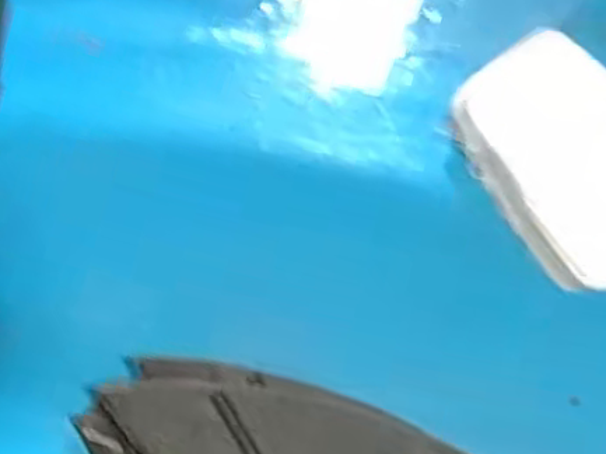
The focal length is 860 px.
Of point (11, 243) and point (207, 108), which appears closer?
point (11, 243)

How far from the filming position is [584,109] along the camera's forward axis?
321mm

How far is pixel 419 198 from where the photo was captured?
1.095 ft

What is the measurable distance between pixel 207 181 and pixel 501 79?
0.115m

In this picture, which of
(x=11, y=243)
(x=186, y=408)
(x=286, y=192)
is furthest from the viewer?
(x=286, y=192)

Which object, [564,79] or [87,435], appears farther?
[564,79]

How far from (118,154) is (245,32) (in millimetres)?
74

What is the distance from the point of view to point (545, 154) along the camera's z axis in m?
0.318

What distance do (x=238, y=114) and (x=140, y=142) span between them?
40 millimetres

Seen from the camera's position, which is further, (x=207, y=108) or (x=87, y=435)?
(x=207, y=108)

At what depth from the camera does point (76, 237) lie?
31.1 centimetres

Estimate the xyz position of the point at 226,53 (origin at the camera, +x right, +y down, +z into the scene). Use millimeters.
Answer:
(-31, -69, 344)

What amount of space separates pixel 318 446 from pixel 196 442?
0.037 meters

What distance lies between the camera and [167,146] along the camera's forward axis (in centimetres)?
32.8

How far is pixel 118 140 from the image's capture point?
1.064 feet

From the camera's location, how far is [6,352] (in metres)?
0.287

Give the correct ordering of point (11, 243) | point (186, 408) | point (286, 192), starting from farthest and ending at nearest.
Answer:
1. point (286, 192)
2. point (11, 243)
3. point (186, 408)

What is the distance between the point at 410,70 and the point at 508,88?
0.047 metres

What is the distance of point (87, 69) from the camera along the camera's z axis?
1.074 ft

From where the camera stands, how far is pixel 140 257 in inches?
12.47

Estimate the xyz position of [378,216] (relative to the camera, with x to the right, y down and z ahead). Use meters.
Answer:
(0.028, -0.004, 0.333)

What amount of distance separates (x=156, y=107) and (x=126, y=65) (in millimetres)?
21

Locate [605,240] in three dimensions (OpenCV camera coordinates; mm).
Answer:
(104, 5, 311)
